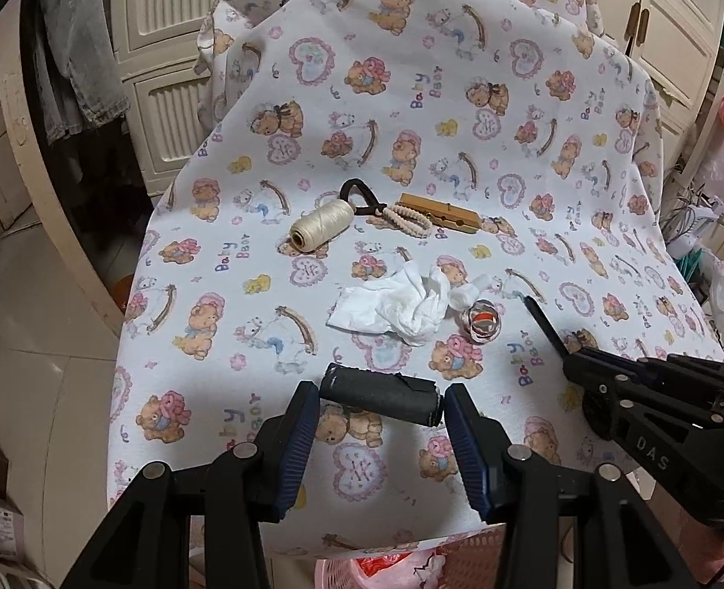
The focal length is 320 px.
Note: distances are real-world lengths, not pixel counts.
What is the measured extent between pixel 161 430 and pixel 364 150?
23.6 cm

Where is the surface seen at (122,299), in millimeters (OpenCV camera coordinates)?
(-511, 4, 541)

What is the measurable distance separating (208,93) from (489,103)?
0.874ft

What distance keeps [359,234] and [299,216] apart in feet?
0.174

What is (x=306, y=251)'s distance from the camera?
0.719 feet

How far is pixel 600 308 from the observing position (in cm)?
20.9

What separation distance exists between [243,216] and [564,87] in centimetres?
29.7

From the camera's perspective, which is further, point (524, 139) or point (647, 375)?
point (524, 139)

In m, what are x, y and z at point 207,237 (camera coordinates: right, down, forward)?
(-0.122, -0.046, 0.229)

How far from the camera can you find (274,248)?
0.224m

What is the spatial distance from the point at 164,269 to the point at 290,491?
0.637 ft

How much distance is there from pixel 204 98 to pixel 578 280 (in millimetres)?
404

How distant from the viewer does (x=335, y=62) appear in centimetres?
17.8

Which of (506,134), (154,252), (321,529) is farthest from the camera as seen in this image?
(506,134)

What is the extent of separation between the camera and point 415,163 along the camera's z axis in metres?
0.251

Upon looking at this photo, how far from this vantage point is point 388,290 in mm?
190

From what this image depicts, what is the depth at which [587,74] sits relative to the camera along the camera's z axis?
0.178 m

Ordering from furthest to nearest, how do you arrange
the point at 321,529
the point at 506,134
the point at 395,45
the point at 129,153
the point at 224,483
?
the point at 129,153, the point at 506,134, the point at 395,45, the point at 321,529, the point at 224,483

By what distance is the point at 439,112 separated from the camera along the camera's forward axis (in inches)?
8.71

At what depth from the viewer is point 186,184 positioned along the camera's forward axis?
0.708 feet

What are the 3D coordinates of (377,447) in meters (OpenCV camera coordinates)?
(0.007, 0.073, 0.140)

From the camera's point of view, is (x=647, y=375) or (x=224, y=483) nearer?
(x=224, y=483)
